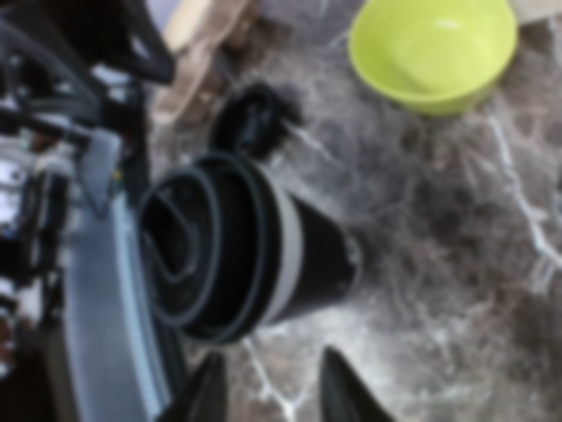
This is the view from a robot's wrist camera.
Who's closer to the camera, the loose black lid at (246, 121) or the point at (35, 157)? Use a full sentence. From the camera's viewpoint, the closer of the loose black lid at (246, 121) and the point at (35, 157) is the loose black lid at (246, 121).
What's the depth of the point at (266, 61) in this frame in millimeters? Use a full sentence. By my estimate, the point at (266, 61) is 313 mm from the camera.
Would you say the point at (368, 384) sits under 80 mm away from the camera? No
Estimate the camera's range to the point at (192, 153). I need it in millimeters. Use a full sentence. The z-distance from the camera to the point at (192, 153) is 361 mm.
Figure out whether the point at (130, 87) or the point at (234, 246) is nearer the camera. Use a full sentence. Of the point at (234, 246) and the point at (130, 87), the lower depth value goes to the point at (234, 246).
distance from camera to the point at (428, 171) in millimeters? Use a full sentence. From the lens, the point at (428, 171) is about 182 mm away.
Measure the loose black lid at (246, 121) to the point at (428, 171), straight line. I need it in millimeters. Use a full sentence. The real-world distance between the loose black lid at (246, 121) and the point at (428, 171) is approximately 193 mm.
